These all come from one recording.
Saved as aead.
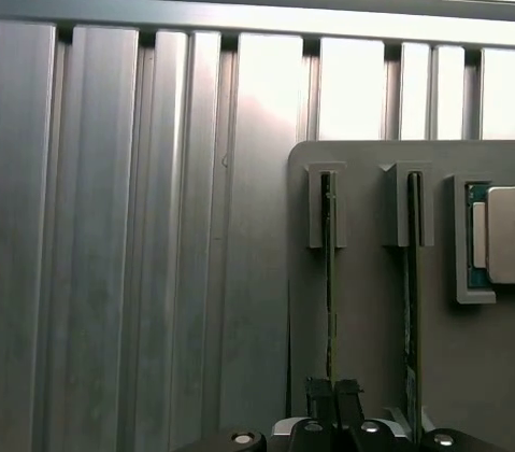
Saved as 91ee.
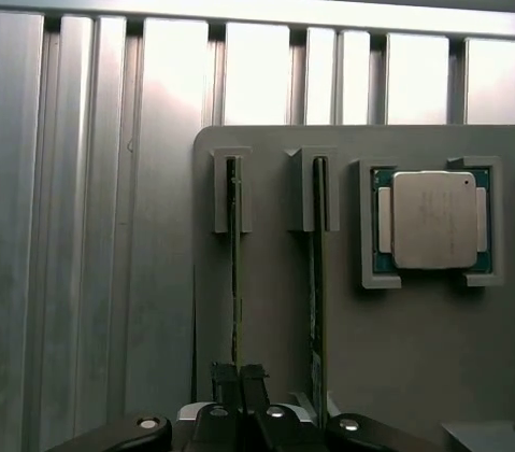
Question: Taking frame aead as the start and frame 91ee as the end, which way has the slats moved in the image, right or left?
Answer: left

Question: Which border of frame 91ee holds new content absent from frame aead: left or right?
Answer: right

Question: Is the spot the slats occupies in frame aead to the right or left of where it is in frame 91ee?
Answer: right

